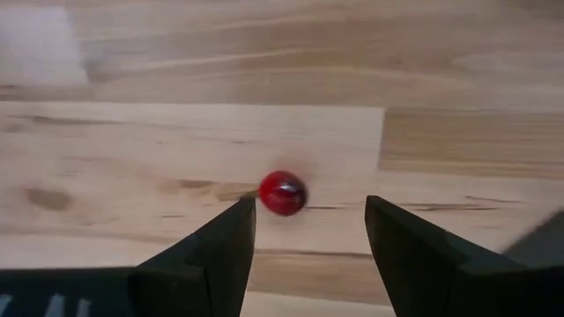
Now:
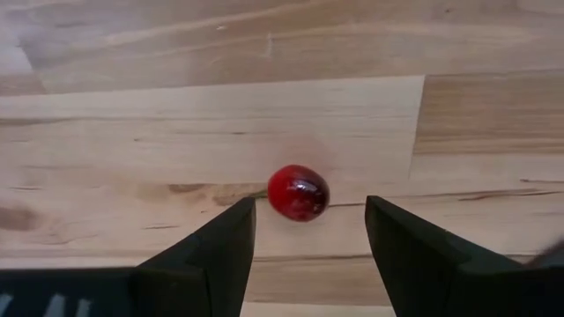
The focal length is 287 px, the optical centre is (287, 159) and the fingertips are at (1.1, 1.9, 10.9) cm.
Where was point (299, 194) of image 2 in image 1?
[285, 195]
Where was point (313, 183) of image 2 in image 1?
[296, 187]
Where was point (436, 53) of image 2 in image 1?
[393, 91]
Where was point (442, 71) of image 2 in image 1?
[398, 105]
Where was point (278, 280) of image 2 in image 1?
[268, 271]
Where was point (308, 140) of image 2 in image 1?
[294, 152]
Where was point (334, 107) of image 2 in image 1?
[315, 127]
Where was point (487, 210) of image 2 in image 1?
[439, 220]
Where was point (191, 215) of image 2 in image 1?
[196, 207]
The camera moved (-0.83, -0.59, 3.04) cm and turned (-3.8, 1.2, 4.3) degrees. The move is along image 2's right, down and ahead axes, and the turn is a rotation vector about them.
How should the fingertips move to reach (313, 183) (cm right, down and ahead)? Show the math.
In image 1: (296, 187)
Lens distortion: small
With the camera's turn undone = (296, 187) rotated by (3.8, -1.2, -4.3) degrees = (291, 167)
Shift in x = 291 − 313 = -22 px
Pixels from centre = 291 − 287 = 4 px
Depth = (focal length × move right − pixels from centre × move ahead) / shift = (287 × (-0.83) − 4 × 3.04) / (-22) = (-238.21 − 12.16) / (-22) = -250.37 / (-22) = 11.4 cm
Right of the camera = (x − centre x) × depth / focal length = (313 − 287) × 11.4 / 287 = 1.0 cm
Down from the camera = (y − centre y) × depth / focal length = (183 − 159) × 11.4 / 287 = 1.0 cm
Offset = (right, down, depth) − fingertips = (1.0, 1.0, 11.4) − (1.1, 1.9, 10.9) = (-0.1, -0.9, 0.5) cm
If I closed now, would that point be between the fingertips? maybe
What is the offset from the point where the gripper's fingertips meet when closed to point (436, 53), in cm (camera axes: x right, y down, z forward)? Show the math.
In image 1: (393, 91)
Lens distortion: small
With the camera's turn undone = (393, 91) rotated by (3.8, -1.2, -4.3) degrees = (382, 63)
Shift in x = 382 − 436 = -54 px
Pixels from centre = 382 − 287 = 95 px
Depth = (focal length × move right − pixels from centre × move ahead) / shift = (287 × (-0.83) − 95 × 3.04) / (-54) = (-238.21 − 288.8) / (-54) = -527.01 / (-54) = 9.8 cm
Right of the camera = (x − centre x) × depth / focal length = (436 − 287) × 9.8 / 287 = 5.1 cm
Down from the camera = (y − centre y) × depth / focal length = (53 − 159) × 9.8 / 287 = -3.6 cm
Offset = (right, down, depth) − fingertips = (5.1, -3.6, 9.8) − (1.1, 1.9, 10.9) = (4.0, -5.5, -1.1) cm
If I closed now, would that point be between the fingertips? no
